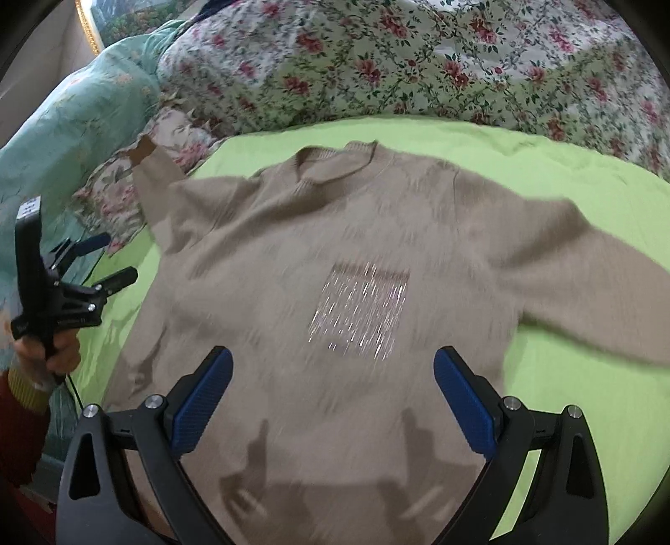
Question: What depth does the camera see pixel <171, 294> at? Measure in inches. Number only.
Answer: 12.1

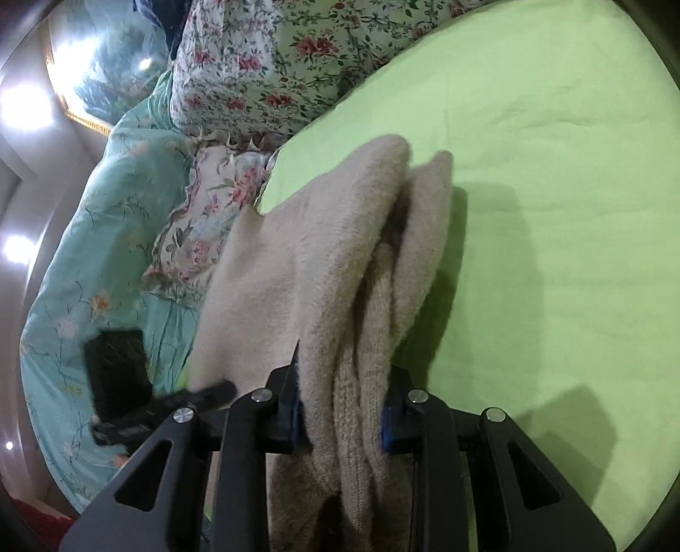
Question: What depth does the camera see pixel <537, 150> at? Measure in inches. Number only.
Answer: 4.0

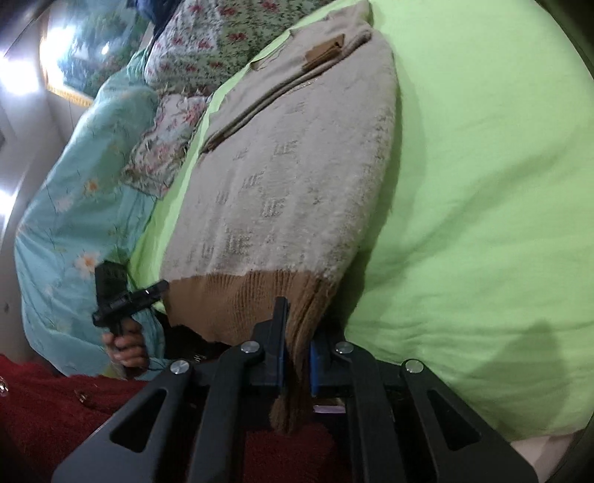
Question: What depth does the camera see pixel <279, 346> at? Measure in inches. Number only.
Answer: 3.4

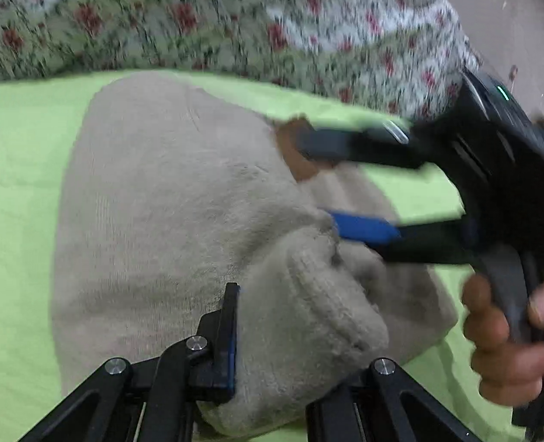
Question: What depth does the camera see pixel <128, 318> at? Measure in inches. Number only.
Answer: 4.7

